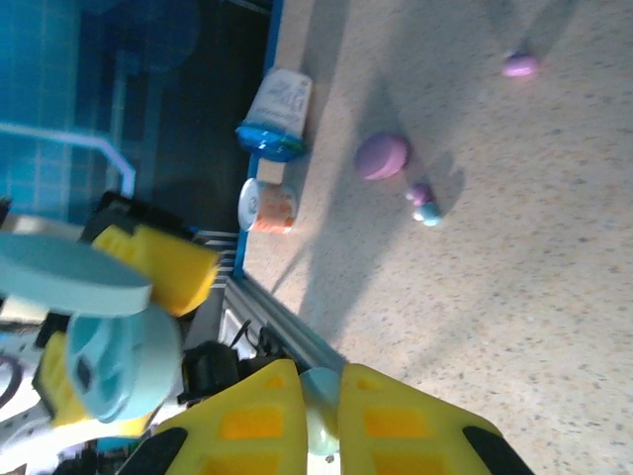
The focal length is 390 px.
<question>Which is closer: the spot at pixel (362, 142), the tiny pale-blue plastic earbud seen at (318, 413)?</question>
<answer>The tiny pale-blue plastic earbud seen at (318, 413).</answer>
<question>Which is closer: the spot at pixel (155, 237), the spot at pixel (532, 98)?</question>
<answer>The spot at pixel (155, 237).</answer>
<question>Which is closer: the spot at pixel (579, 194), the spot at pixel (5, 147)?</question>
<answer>The spot at pixel (579, 194).</answer>
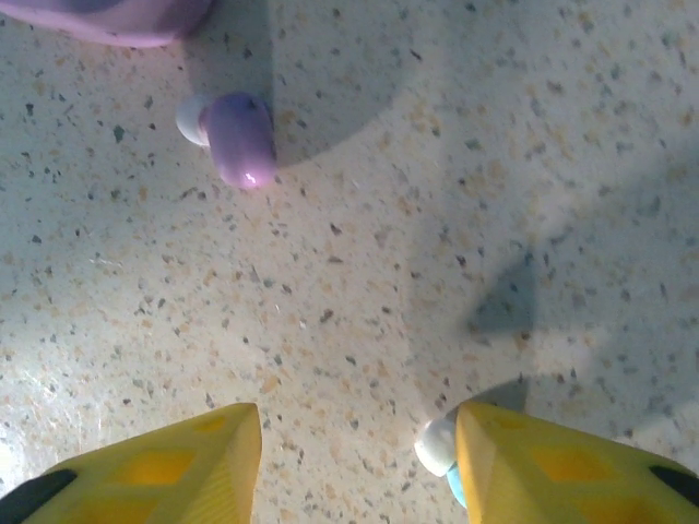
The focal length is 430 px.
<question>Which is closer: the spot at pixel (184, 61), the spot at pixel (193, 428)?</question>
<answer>The spot at pixel (193, 428).</answer>
